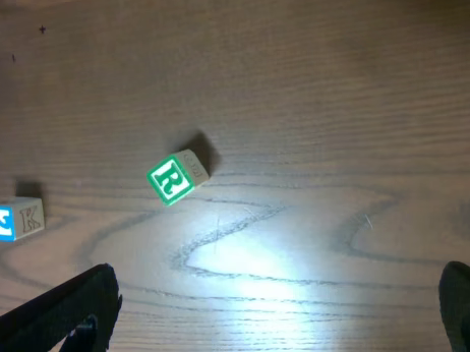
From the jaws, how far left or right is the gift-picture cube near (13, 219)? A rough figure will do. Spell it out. Left by nine inches.
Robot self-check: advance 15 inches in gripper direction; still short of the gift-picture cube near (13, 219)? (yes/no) No.
